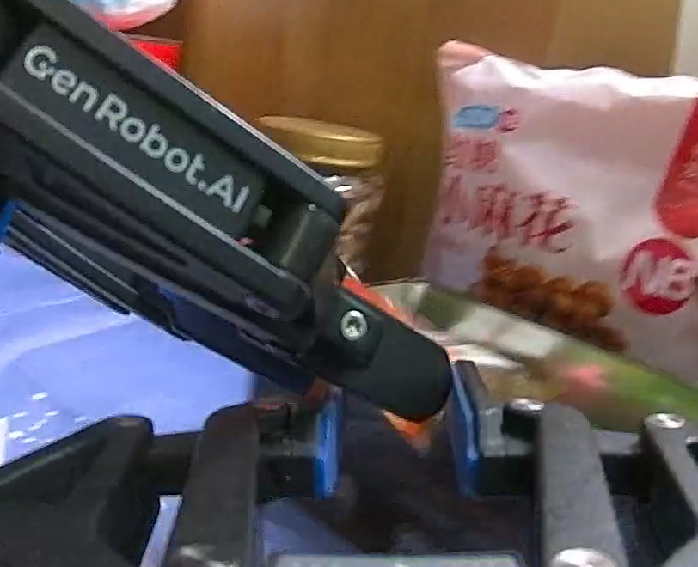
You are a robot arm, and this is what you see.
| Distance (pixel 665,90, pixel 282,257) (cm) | 33.0 |
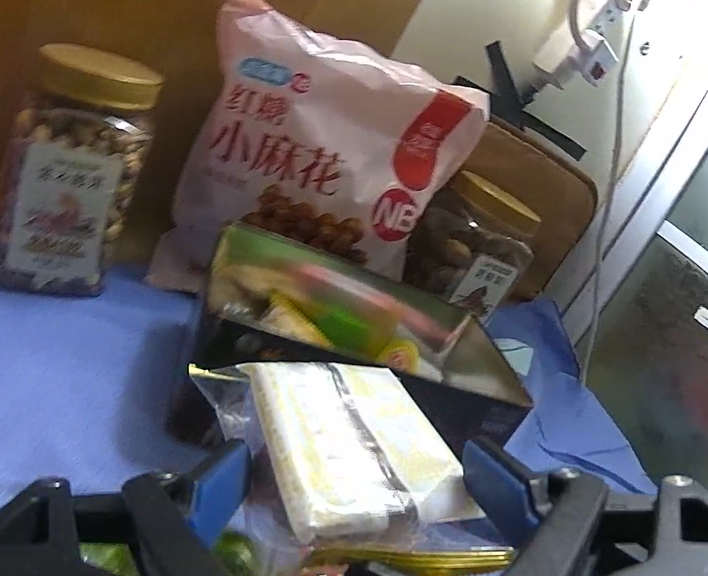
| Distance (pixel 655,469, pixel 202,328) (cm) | 59.3 |
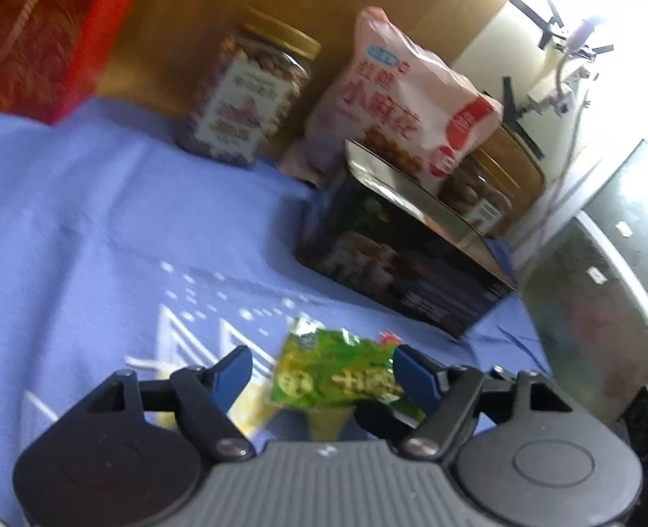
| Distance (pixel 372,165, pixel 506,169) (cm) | 32.0 |
